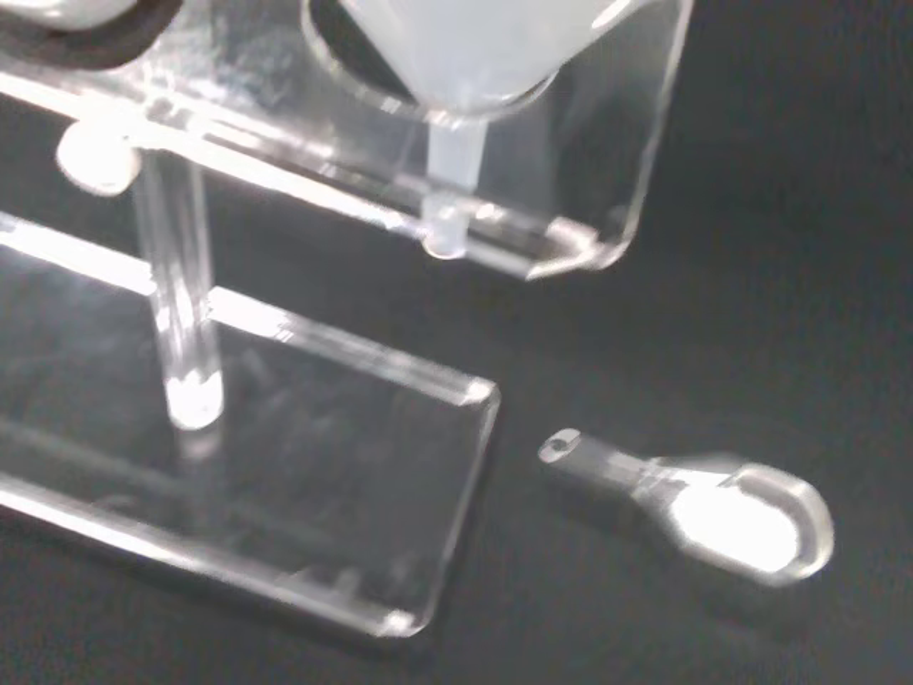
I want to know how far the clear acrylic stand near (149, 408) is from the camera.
30.9 centimeters
